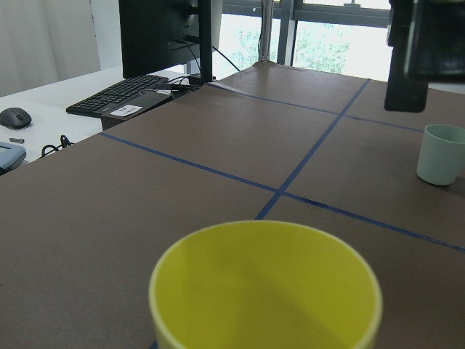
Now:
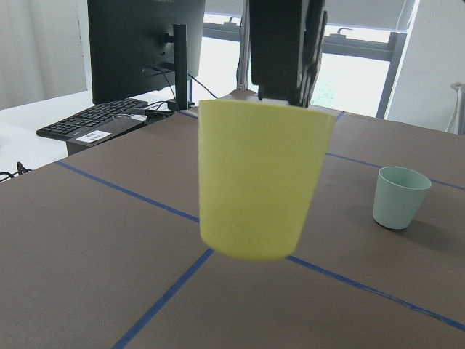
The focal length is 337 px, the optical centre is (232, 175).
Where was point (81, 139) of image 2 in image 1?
[115, 114]
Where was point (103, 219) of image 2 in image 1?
[157, 183]
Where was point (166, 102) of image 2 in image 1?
[186, 78]
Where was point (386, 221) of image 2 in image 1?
[431, 177]
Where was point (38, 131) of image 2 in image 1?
[67, 109]
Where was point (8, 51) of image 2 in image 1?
[20, 34]
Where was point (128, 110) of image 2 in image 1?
[152, 85]
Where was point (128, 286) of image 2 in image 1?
hidden
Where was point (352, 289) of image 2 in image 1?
[410, 239]
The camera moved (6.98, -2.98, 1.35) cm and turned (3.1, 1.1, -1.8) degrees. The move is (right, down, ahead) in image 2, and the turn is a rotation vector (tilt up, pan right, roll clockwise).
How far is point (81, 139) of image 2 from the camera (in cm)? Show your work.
Match in image 1: (115, 114)
Lens distortion: small
Corrected for the turn = (115, 114) rotated by (-3.1, -1.1, 1.8) degrees = (110, 129)
Parallax in x = 110 - 81 = 29 px
Pixels from centre = 110 - 232 = -122 px
Depth = (focal length * move right - pixels from centre * move ahead) / parallax = (337 * 6.98 - (-122) * 1.35) / 29 = (2352.26 - (-164.7)) / 29 = 2516.96 / 29 = 86.8 cm
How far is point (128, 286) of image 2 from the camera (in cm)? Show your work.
Match in image 1: hidden, so can't triangulate
Estimated depth ≈ 40.9 cm
